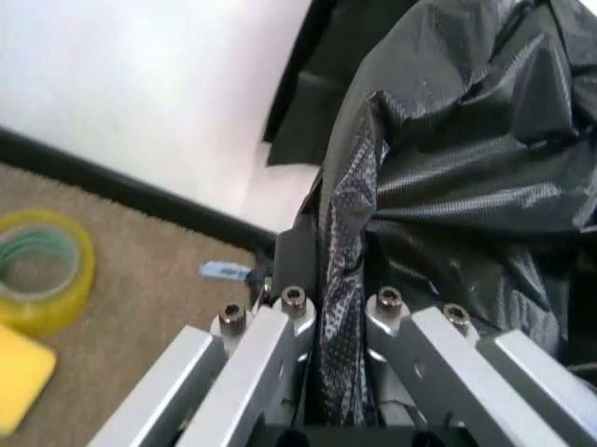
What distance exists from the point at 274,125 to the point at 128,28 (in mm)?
193

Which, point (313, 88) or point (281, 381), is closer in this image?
point (281, 381)

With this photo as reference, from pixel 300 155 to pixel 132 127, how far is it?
0.779 ft

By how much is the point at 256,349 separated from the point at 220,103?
382mm

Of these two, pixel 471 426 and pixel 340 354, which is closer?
pixel 471 426

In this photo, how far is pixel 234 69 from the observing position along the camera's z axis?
38.5 centimetres

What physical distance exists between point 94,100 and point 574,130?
48.0cm

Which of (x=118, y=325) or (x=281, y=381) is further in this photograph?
(x=118, y=325)

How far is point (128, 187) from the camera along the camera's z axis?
0.476 m

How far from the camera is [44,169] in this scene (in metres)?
0.447

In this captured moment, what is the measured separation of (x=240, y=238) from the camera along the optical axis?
0.582 meters

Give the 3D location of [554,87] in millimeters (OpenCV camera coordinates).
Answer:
(111, -45, 129)

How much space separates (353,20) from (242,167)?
0.230m

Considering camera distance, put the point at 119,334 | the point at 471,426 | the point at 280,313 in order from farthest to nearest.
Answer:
the point at 119,334 → the point at 280,313 → the point at 471,426

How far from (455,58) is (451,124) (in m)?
0.020

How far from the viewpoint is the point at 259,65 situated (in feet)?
1.265

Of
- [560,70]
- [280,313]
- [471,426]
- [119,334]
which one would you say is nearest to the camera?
[471,426]

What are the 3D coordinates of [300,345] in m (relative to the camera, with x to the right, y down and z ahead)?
(0.001, 0.026, 0.087)

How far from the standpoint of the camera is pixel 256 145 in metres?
0.453

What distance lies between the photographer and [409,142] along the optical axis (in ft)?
0.410

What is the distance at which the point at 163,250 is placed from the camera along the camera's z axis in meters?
0.521

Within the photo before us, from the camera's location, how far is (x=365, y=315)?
0.092 m

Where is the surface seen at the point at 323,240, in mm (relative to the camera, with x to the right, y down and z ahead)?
(9, 4, 102)
